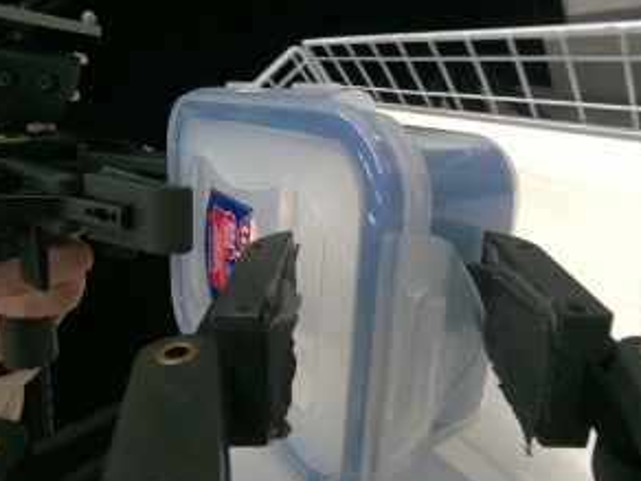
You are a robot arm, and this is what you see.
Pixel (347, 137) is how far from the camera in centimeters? Maybe 8.5 cm.
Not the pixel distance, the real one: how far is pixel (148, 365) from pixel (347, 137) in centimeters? Somewhere around 4.9 cm.
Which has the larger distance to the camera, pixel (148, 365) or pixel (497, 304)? Pixel (497, 304) is more distant.
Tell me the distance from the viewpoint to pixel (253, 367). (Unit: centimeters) Estimated at 6.9 cm.
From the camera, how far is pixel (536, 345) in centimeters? Roughly 7.3 cm.
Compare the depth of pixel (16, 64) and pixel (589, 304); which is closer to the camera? Pixel (589, 304) is the nearer one.
